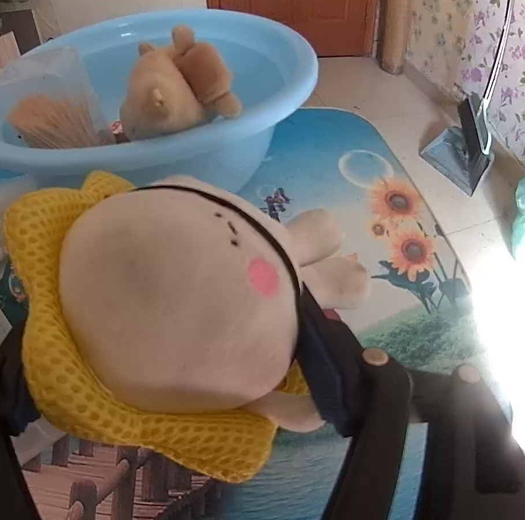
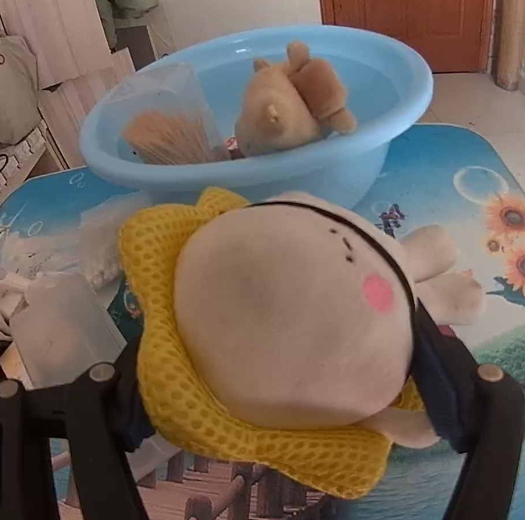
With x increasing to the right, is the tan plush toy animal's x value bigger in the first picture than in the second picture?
no
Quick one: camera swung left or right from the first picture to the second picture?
left
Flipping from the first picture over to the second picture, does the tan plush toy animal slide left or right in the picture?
right
